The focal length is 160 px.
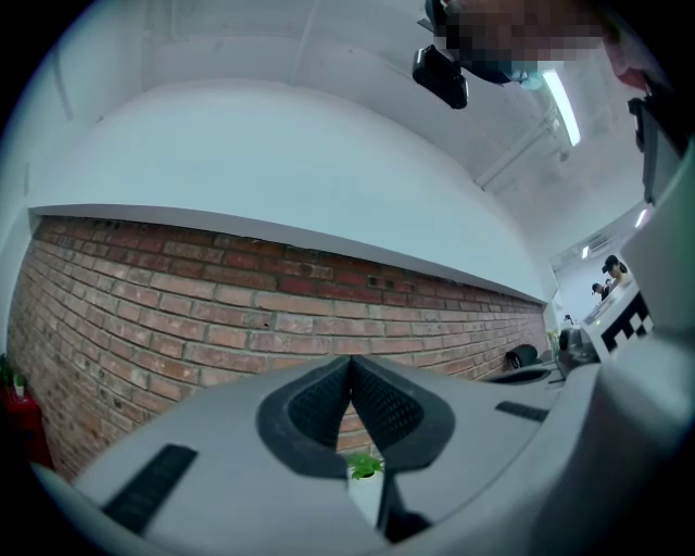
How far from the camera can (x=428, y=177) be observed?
86.6 centimetres

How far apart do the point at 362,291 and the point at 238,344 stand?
0.410 m

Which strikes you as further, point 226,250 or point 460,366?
point 460,366

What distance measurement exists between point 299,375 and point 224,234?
0.571 meters

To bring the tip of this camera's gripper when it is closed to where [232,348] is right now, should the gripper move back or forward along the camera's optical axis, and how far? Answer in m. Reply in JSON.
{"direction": "forward", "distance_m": 0.248}

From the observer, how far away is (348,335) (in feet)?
1.596

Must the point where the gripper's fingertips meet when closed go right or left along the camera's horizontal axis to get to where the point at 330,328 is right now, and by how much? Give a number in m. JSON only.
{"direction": "left", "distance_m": 0.059}

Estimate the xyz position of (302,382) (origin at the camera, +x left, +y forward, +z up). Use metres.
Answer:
(0.020, 0.065, -0.048)

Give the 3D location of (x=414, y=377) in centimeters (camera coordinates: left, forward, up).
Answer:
(-3.2, 6.9, -4.9)

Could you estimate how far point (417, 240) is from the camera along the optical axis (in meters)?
0.559

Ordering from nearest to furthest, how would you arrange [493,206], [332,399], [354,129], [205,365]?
[332,399], [205,365], [354,129], [493,206]

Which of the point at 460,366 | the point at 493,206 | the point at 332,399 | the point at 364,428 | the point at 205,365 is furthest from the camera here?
the point at 493,206

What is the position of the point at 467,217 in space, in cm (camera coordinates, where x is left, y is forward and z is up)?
(-76.4, 87.8, 38.1)

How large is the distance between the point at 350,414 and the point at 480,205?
1764mm

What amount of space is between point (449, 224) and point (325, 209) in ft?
2.079

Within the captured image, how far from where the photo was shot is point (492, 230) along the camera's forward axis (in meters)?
1.050

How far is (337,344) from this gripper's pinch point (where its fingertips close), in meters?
0.385

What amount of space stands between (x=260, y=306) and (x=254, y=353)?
128 millimetres

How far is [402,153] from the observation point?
869 mm

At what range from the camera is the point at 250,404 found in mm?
46

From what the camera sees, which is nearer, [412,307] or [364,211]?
[364,211]

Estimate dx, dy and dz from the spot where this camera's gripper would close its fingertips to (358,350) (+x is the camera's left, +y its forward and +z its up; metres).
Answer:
(-0.026, 0.370, -0.173)

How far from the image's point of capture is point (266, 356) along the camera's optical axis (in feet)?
1.254

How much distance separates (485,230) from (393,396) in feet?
4.565

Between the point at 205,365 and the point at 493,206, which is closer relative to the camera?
the point at 205,365

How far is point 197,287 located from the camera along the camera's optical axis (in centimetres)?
37.0

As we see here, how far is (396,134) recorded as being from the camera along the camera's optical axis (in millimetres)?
1035
